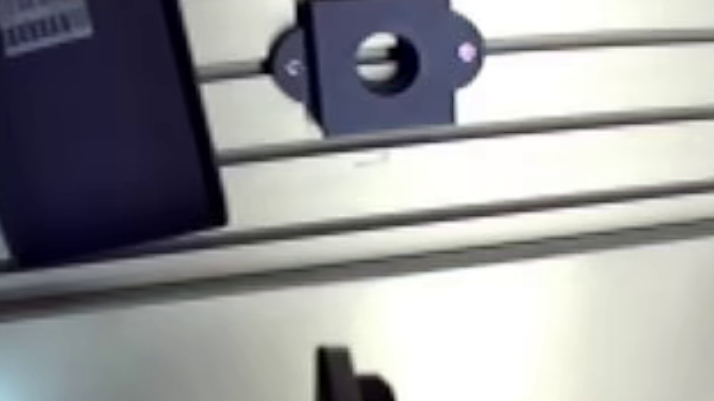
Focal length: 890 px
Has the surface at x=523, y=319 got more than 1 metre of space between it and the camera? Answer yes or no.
No

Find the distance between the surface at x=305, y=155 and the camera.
Roughly 50.8 centimetres.

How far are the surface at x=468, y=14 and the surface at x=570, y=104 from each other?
8.4 centimetres or so.

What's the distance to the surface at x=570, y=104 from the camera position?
The camera is 51.9 centimetres from the surface at x=570, y=104.

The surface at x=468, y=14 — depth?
It's about 49.3 centimetres away.

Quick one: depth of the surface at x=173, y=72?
I'd say 47.2 centimetres.

